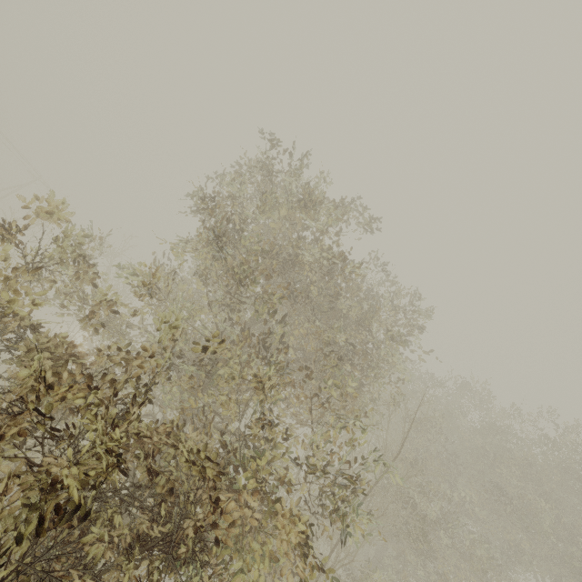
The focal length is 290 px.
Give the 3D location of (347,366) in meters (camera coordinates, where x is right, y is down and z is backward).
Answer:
(1.41, 1.89, -7.24)

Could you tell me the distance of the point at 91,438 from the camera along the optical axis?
2.29 meters

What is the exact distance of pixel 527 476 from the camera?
1152cm

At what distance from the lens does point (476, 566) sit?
1008 centimetres

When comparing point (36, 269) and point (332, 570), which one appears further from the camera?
point (332, 570)

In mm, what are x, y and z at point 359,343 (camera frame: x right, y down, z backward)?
(1840, 1402, -7801)

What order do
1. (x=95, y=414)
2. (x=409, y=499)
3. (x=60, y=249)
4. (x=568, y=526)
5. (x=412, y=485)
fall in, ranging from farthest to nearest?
(x=568, y=526) > (x=409, y=499) > (x=412, y=485) > (x=60, y=249) > (x=95, y=414)

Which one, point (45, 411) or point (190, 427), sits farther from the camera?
point (190, 427)

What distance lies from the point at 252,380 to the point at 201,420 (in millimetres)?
1772

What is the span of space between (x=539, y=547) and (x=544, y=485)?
89.9 inches

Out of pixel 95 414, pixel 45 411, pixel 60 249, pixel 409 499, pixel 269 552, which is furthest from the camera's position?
pixel 409 499

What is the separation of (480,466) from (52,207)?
1668 centimetres

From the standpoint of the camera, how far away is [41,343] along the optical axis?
394 cm

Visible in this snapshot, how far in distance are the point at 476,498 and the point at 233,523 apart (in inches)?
540

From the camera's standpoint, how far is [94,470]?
2.25 m

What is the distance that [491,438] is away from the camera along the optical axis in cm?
1316

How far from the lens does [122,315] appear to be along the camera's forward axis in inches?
305

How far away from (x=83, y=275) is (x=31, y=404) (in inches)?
127

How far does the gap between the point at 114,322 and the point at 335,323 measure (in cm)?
563

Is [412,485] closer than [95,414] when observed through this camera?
No

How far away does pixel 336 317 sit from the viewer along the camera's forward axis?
27.5ft

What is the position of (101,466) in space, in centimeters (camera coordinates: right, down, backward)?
(-163, 151, -250)
